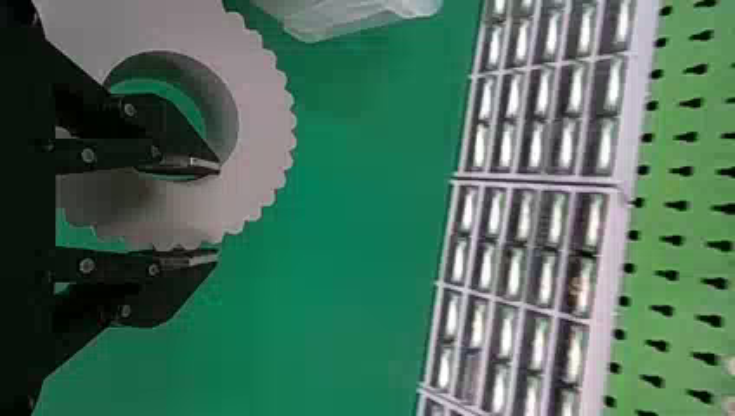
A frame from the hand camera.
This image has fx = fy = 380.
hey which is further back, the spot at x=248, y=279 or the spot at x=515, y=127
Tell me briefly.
That's the spot at x=515, y=127.
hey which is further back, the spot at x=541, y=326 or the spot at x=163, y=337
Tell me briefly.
That's the spot at x=541, y=326.
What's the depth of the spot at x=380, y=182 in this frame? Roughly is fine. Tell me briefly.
The spot at x=380, y=182 sits about 46cm away.
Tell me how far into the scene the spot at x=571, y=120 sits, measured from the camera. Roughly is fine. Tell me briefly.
I'd say 48cm.
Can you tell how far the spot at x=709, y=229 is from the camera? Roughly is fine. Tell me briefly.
I'd estimate 50cm.
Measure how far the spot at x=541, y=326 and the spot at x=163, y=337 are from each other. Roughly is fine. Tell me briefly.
Around 43cm.
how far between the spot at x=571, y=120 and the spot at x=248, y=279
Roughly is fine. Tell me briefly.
It's about 43cm.
